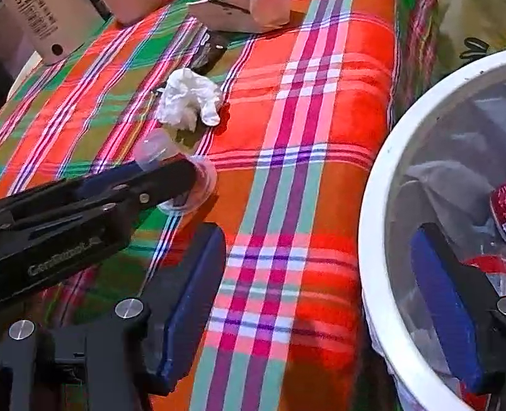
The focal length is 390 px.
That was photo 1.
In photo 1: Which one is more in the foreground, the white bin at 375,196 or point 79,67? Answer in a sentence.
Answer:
It's the white bin at 375,196.
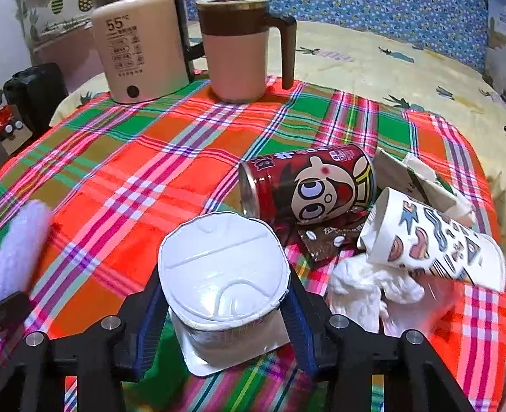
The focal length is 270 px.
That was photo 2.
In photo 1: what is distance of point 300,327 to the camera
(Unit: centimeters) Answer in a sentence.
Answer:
It's 16.4 cm away.
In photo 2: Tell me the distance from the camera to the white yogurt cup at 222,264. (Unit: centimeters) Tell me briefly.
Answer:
Roughly 9.1 cm from the viewpoint.
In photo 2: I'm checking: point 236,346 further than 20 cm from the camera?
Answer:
no
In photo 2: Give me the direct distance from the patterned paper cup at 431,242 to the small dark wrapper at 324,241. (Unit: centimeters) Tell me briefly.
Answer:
Just about 7.2 cm.
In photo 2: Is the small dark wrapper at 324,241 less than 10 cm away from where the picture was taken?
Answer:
no
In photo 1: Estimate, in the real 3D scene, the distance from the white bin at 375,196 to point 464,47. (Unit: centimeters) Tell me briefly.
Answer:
Best guess: 48.3 cm.
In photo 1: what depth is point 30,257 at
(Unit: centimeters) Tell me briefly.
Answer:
Depth: 12.5 cm.
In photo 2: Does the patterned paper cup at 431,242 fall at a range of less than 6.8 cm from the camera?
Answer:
no
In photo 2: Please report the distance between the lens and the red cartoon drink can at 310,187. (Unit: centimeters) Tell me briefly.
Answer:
Depth: 15.4 cm.
